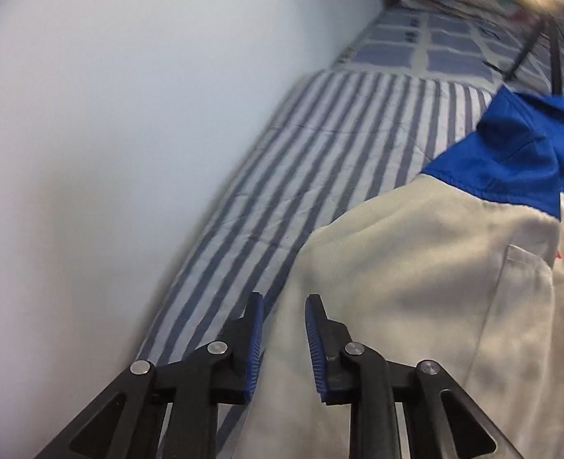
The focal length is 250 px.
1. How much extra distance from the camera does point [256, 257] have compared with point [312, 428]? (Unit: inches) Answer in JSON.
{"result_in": 4.0}
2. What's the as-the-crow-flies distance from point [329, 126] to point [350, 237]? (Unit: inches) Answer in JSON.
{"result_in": 5.9}
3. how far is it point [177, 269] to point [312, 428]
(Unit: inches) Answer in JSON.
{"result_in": 7.6}
